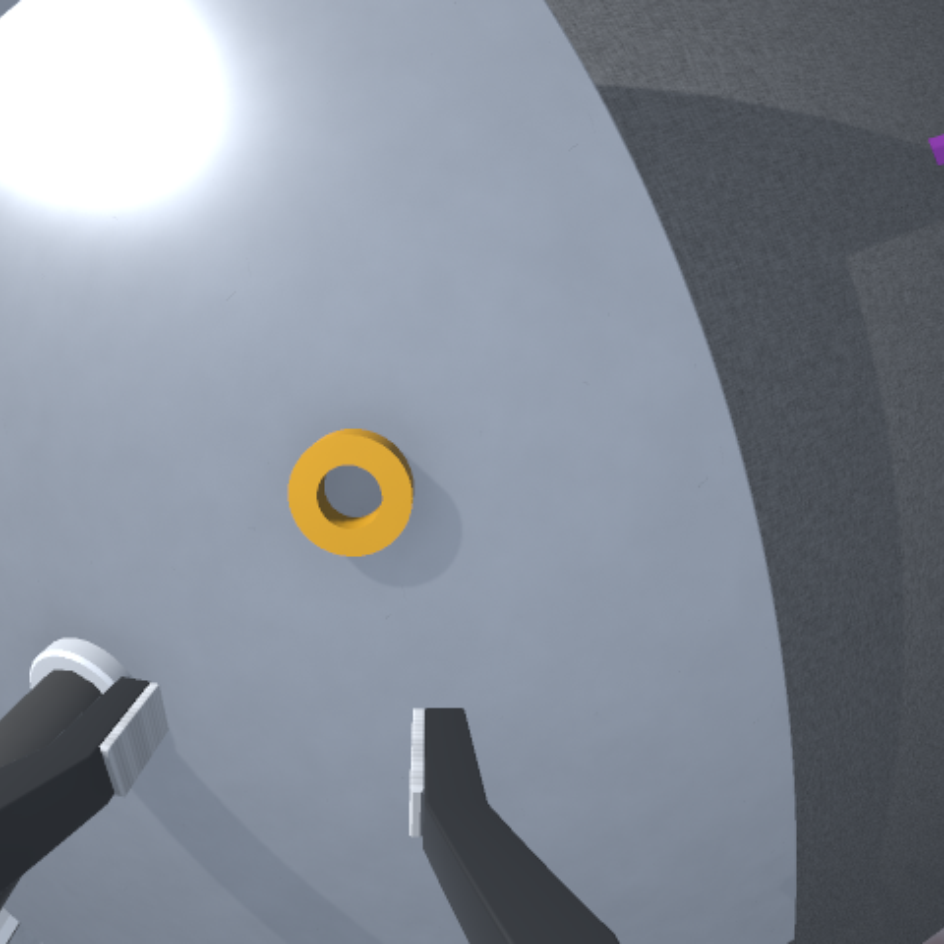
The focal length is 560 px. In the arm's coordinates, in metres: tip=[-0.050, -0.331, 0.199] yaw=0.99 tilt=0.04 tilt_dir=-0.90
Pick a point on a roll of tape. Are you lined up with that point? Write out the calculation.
Roll of tape: at (331, 520)
Spot straight below the gripper: (382, 474)
Error right in the image ≈ -0.023 m
Error up in the image ≈ -0.020 m
Image right, in the arm's axes = (cos(yaw), sin(yaw)) = (cos(0.99), sin(0.99)) = (0.549, 0.836)
Image up, in the arm's axes = (-sin(yaw), cos(yaw)) = (-0.836, 0.549)
Move = error right × image right + error up × image up = -0.023 × (0.549, 0.836) + (-0.020) × (-0.836, 0.549) = (0.004, -0.030) m
Target = tip + move = (-0.050, -0.331) + (0.004, -0.030) = (-0.046, -0.361) m
Distance to move = √(0.004² + (-0.030)²) = 0.030 m
Lined up (within 0.02 m)? 0.030 ≥ 0.02, so no
